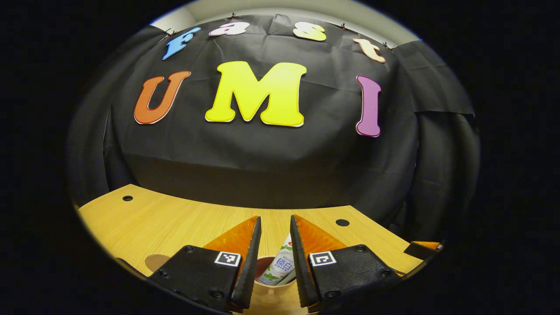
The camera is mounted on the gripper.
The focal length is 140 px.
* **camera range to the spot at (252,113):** 450mm.
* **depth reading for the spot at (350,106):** 465mm.
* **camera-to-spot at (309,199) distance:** 520mm.
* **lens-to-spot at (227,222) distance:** 394mm.
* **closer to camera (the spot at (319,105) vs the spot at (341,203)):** The spot at (319,105).
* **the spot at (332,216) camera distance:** 472mm.
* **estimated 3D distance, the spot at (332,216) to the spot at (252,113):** 521mm.
